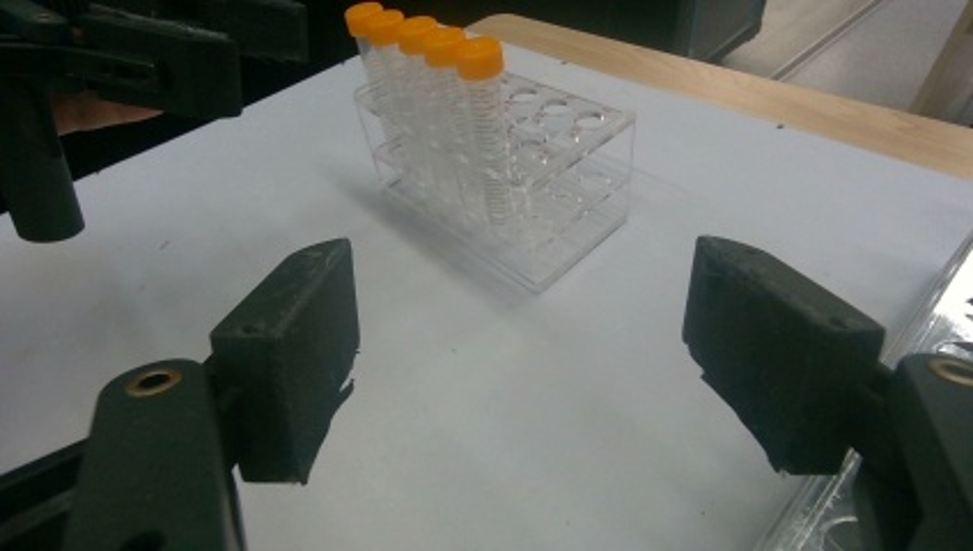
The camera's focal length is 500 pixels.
To fit around the orange cap at (480, 51), the fingers should spread 0.019 metres.
